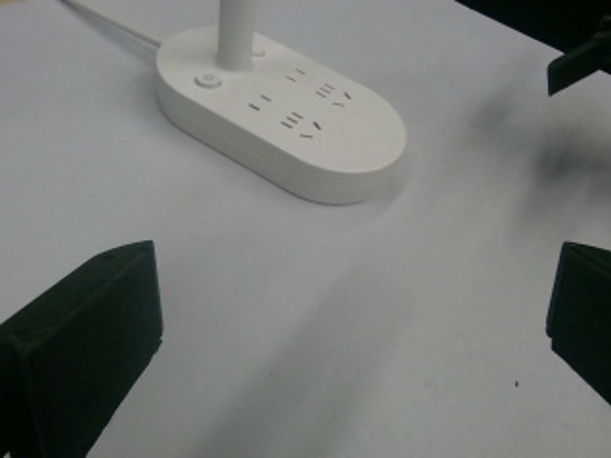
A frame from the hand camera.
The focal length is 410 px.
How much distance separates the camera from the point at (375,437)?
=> Close to 18.4 cm.
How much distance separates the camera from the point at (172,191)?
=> Close to 24.5 cm.
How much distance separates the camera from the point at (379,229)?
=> Close to 25.8 cm.
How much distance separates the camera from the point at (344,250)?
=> Close to 24.3 cm.
